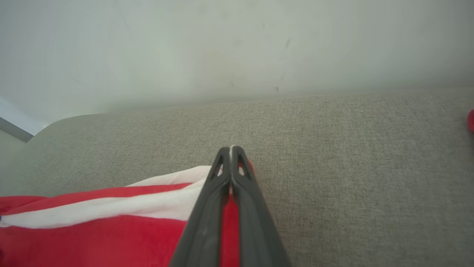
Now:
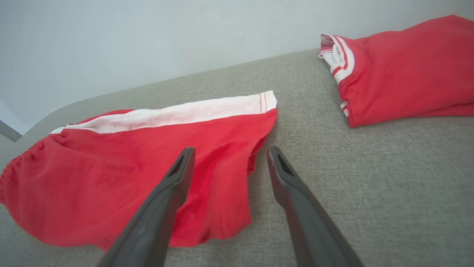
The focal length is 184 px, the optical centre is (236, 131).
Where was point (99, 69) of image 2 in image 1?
[56, 69]
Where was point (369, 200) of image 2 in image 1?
out of view
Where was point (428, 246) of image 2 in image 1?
out of view
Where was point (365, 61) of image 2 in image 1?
out of view
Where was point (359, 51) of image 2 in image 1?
out of view
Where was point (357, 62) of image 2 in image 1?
out of view
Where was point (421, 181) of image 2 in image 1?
out of view
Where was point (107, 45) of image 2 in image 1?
[59, 40]
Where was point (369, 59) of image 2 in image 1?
out of view
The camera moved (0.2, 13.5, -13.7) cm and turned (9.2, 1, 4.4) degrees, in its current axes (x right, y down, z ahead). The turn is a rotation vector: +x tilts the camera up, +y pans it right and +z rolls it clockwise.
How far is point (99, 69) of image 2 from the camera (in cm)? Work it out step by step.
In image 1: (56, 69)
Lens distortion: too large to triangulate
Estimated depth ≈ 50.7 cm
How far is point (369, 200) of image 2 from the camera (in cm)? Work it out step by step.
In image 1: out of view, so can't triangulate
Estimated depth ≈ 11.1 cm
